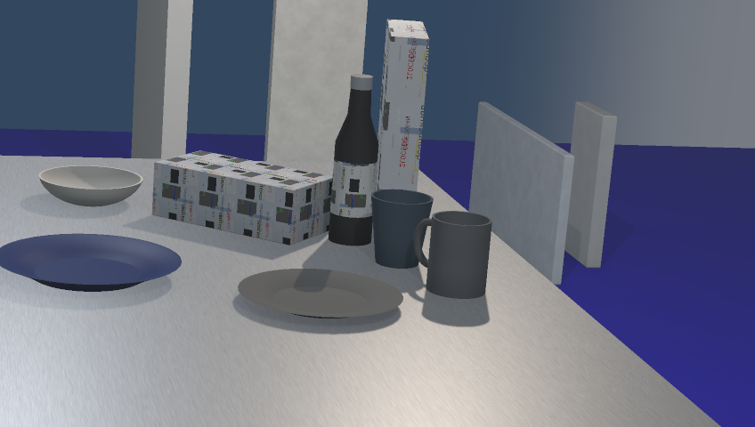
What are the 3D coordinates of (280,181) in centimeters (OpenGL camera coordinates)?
(-13.3, 4.3, -226.7)

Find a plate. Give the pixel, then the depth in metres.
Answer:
(88,261), 2.082 metres

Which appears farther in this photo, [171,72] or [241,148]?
[241,148]

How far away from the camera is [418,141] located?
238.7 centimetres

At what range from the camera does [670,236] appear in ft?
18.754

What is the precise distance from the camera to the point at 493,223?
5529 mm

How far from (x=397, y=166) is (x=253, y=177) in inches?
9.11

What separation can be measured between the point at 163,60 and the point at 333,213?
2.900m

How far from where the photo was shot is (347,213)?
225.6 centimetres

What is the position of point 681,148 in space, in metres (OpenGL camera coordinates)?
(1.346, 0.290, -7.315)

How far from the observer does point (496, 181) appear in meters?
5.508

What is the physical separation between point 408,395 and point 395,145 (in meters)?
0.739

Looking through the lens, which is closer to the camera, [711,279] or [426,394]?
[426,394]

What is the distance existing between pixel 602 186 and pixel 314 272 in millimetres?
3184

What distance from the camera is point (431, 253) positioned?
2.071 metres

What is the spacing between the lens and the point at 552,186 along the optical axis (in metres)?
4.997

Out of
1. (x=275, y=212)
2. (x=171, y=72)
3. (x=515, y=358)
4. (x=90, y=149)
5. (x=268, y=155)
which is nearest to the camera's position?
(x=515, y=358)

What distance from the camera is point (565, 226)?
16.268ft
